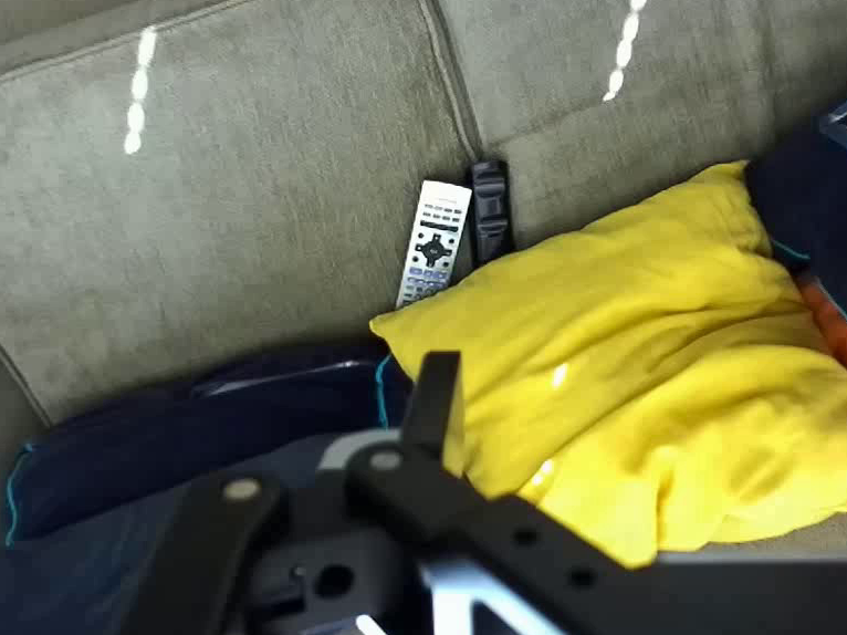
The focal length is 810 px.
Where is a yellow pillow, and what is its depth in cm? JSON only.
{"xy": [657, 414], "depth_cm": 70.5}
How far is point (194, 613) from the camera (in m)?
0.086
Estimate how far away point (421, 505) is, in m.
0.105
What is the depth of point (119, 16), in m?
0.801
